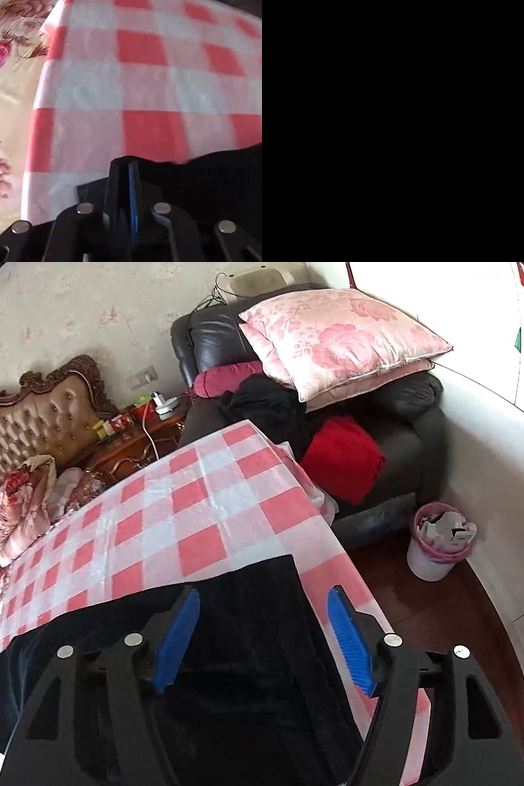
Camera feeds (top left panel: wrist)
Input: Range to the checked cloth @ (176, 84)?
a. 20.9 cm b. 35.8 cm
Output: a
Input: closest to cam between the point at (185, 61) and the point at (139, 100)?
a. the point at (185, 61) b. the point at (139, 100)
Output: b
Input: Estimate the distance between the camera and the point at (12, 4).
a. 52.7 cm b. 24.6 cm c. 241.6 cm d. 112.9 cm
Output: a
